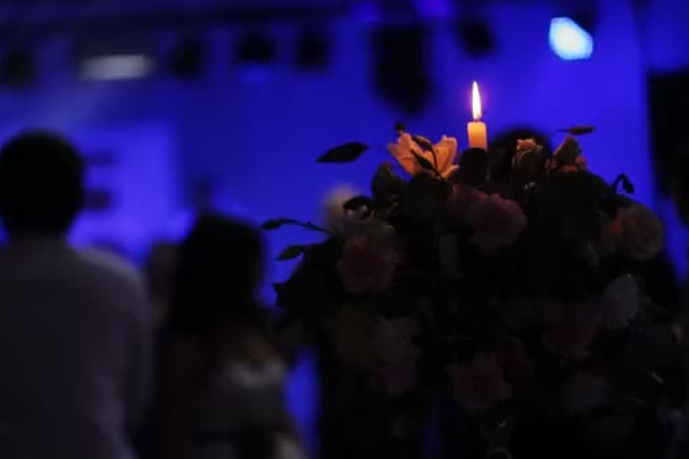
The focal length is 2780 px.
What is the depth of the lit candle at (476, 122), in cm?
334.8
